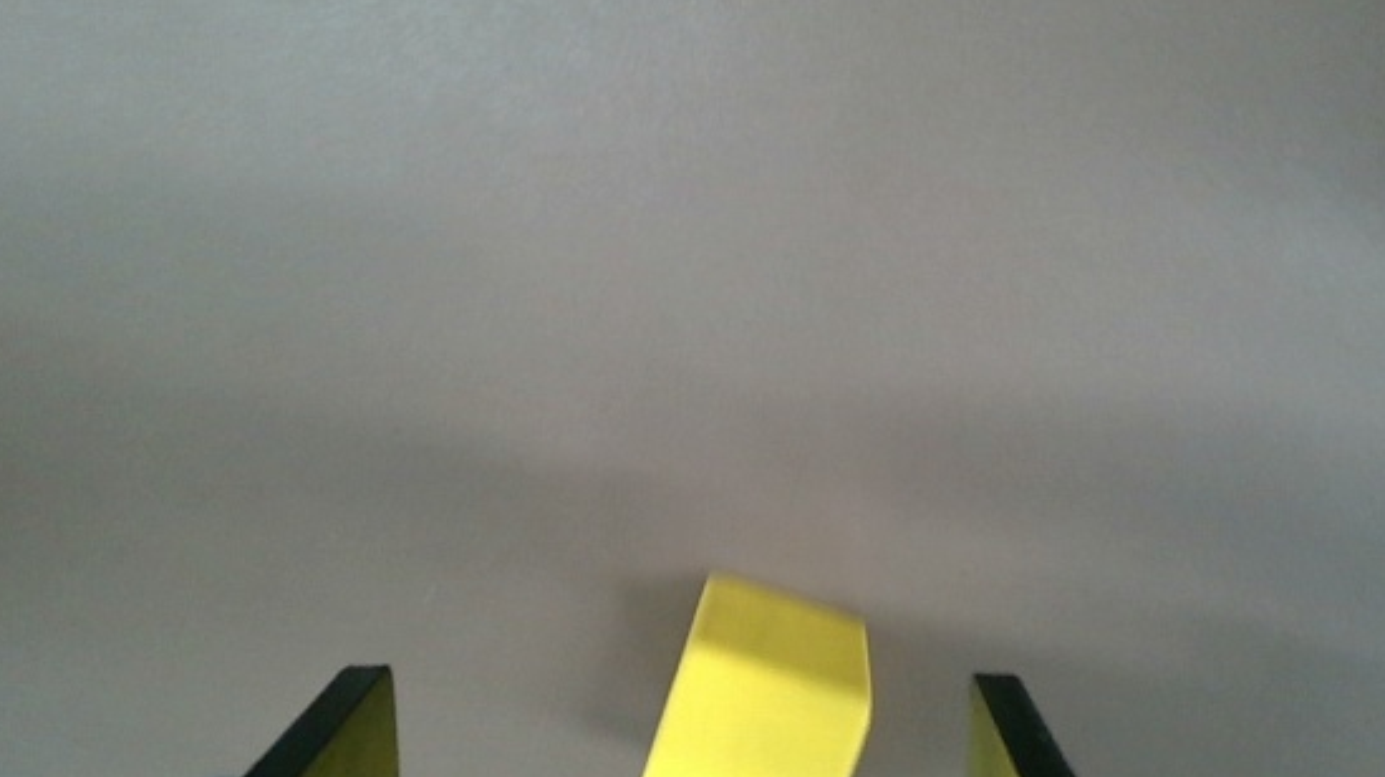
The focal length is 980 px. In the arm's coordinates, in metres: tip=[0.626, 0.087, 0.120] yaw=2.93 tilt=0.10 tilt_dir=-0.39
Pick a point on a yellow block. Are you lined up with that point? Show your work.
Yellow block: pixel (768, 710)
Spot straight below the gripper: (756, 507)
Error right in the image ≈ 0.007 m
Error up in the image ≈ -0.041 m
Image right, in the arm's axes = (cos(yaw), sin(yaw)) = (cos(2.93), sin(2.93)) = (-0.978, 0.210)
Image up, in the arm's axes = (-sin(yaw), cos(yaw)) = (-0.210, -0.978)
Move = error right × image right + error up × image up = 0.007 × (-0.978, 0.210) + (-0.041) × (-0.210, -0.978) = (0.002, 0.042) m
Goal = tip + move = (0.626, 0.087) + (0.002, 0.042) = (0.628, 0.129) m
Distance to move = √(0.002² + 0.042²) = 0.042 m
Lined up (within 0.02 m)? 0.042 ≥ 0.02, so no
